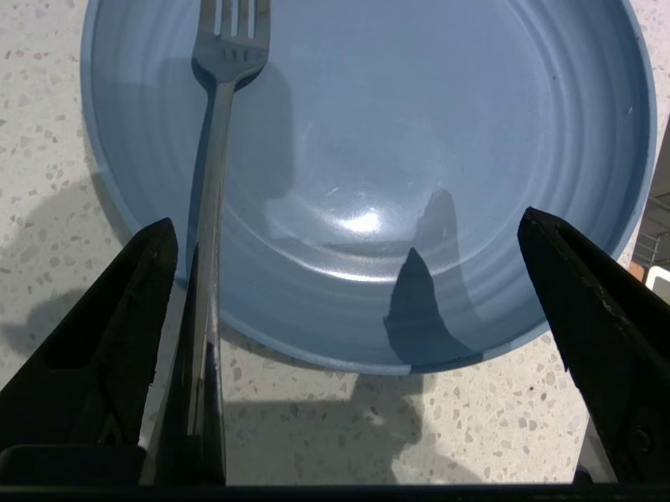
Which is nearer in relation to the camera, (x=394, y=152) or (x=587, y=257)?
(x=587, y=257)

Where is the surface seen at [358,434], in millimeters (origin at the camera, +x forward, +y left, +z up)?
(153, -7, -63)

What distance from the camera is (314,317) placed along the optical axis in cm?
14.1

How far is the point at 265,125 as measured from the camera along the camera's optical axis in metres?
0.15

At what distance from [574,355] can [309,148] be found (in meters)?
0.10

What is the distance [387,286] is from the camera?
0.495 ft

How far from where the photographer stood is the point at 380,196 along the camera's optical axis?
0.16 metres

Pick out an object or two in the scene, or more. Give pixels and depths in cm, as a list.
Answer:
- silver fork (211,175): 13.9 cm
- pale blue plate (414,104): 16.4 cm

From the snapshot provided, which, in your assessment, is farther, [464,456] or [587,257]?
[464,456]

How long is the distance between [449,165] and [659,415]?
10.1 cm

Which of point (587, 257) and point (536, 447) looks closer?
point (587, 257)

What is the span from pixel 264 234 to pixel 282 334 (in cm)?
3.5

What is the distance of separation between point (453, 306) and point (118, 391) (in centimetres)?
10.5

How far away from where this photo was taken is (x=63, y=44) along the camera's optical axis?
15.1cm

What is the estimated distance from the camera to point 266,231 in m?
0.15

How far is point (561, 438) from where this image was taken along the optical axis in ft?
0.56

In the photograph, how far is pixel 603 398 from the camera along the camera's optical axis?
10.0 centimetres

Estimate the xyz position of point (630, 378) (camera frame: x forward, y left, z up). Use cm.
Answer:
(9.1, -5.8, -2.5)
